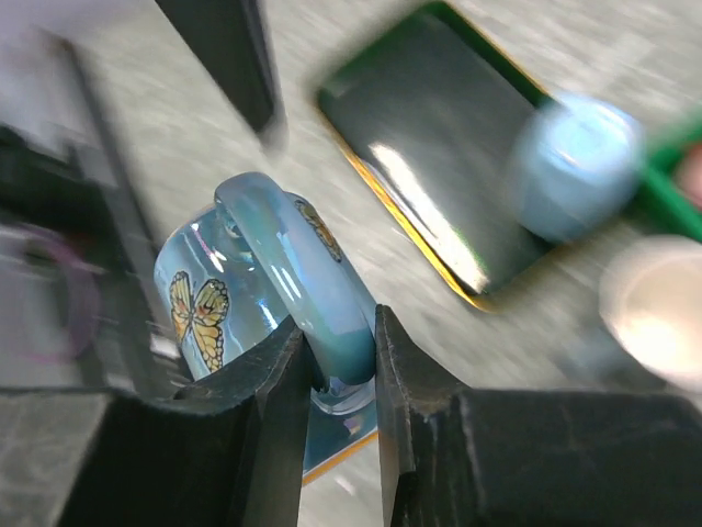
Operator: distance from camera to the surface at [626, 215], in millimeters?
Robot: About 381 mm.
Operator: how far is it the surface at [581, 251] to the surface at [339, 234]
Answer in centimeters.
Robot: 22.9 cm
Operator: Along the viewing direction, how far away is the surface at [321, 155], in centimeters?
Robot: 47.2 cm.
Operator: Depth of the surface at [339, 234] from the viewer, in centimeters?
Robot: It's 44.6 cm away.
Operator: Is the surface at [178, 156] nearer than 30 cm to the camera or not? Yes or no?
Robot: No
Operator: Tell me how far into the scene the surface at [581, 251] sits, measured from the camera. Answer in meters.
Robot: Depth: 0.383 m.
